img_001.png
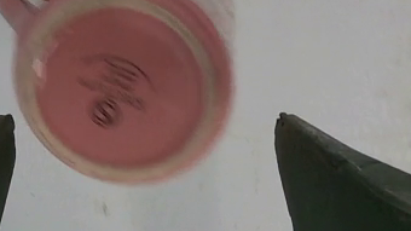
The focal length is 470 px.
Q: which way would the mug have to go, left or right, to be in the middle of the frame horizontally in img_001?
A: right
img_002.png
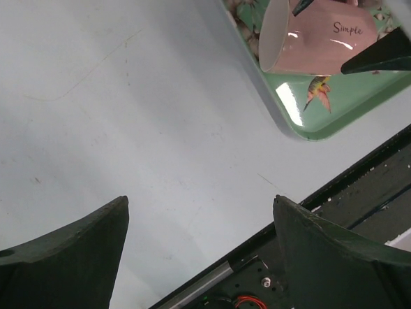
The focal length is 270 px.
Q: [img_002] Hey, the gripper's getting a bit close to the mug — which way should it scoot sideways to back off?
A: left
